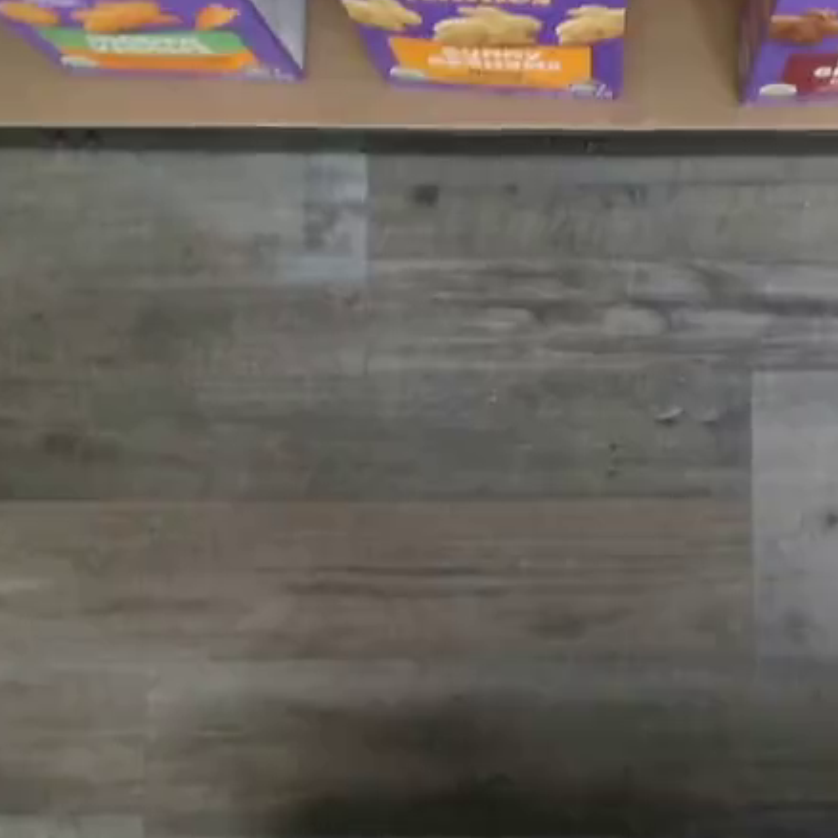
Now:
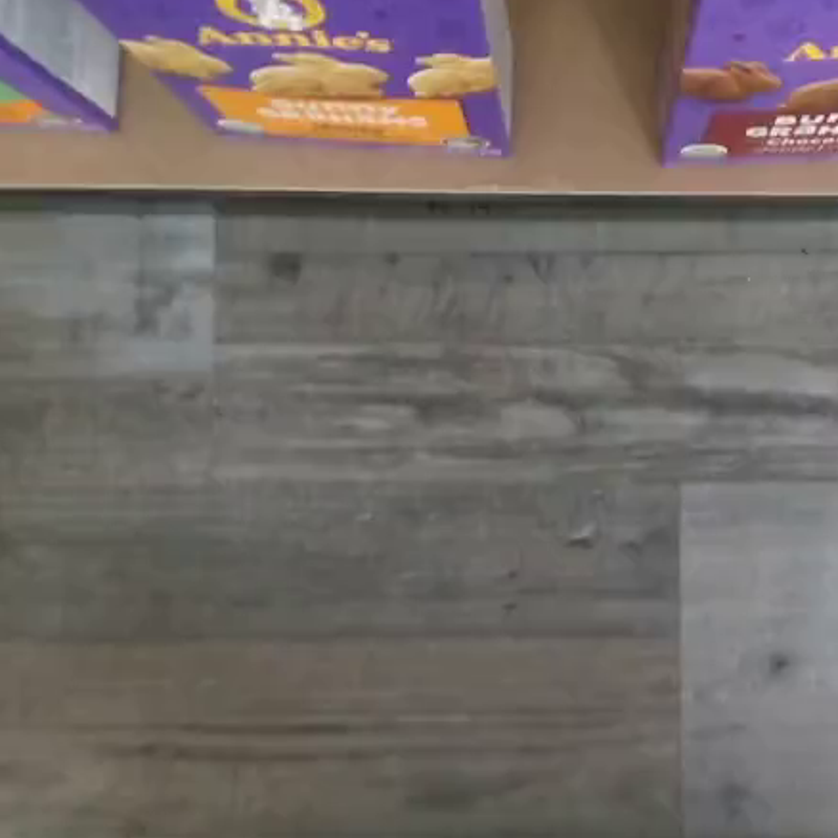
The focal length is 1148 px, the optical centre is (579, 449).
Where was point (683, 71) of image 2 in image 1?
[771, 18]
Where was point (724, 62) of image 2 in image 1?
[804, 10]
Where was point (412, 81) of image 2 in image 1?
[559, 30]
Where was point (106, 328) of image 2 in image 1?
[281, 246]
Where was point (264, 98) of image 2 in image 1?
[438, 47]
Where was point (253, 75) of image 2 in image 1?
[436, 27]
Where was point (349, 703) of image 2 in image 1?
[480, 551]
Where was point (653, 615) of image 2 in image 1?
[729, 480]
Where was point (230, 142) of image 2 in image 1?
[396, 88]
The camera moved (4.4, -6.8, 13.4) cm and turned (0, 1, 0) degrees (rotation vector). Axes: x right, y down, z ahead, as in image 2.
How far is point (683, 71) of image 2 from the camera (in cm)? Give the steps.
Match in image 1: (771, 18)
Lens distortion: small
Without the rotation = (771, 18) rotated by (0, -1, 0) degrees = (750, 19)
Disparity in x = 750 - 683 = 67 px
Pixels from centre = 750 - 579 = 171 px
Depth = (focal length × move right - pixels from centre × move ahead) / disparity = (1148 × 4.4 - 171 × 13.4) / 67 = (5051.2 - 2291.4) / 67 = 2759.8 / 67 = 41.2 cm
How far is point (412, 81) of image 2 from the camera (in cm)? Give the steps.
Match in image 1: (559, 30)
Lens distortion: small
Without the rotation = (559, 30) rotated by (0, -1, 0) degrees = (539, 30)
Disparity in x = 539 - 412 = 127 px
Pixels from centre = 539 - 579 = -40 px
Depth = (focal length × move right - pixels from centre × move ahead) / disparity = (1148 × 4.4 - (-40) × 13.4) / 127 = (5051.2 - (-536)) / 127 = 5587.2 / 127 = 44.0 cm
